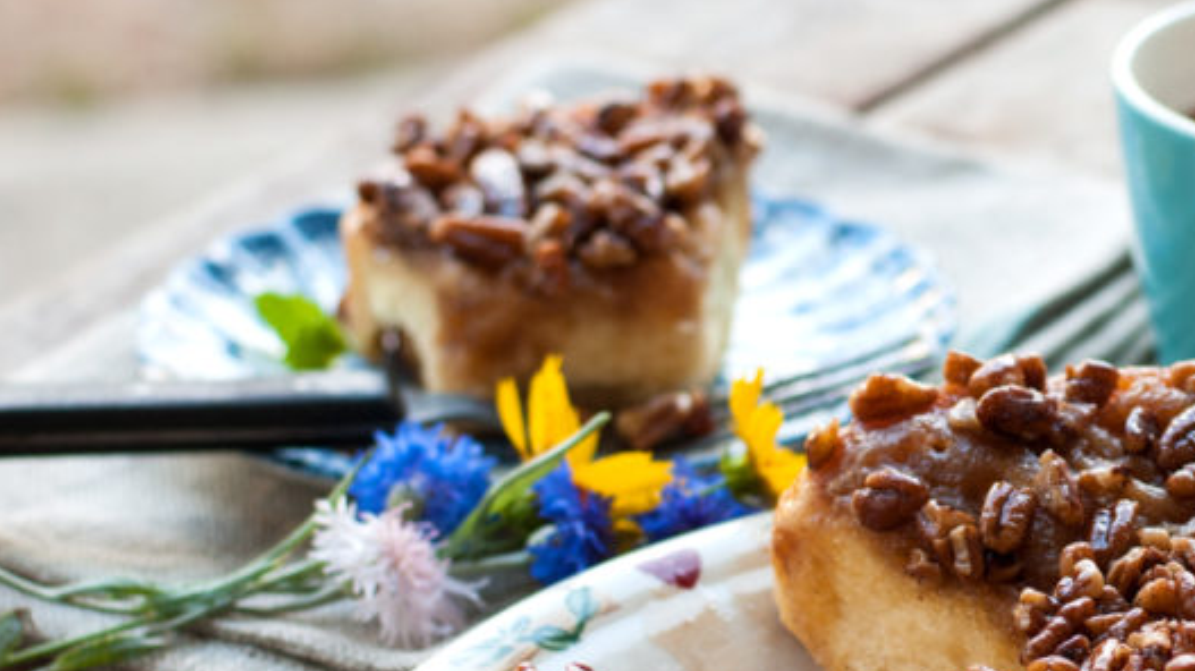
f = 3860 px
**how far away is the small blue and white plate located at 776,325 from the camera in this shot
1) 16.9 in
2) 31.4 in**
2)

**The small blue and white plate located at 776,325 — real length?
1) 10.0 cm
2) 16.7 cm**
2)

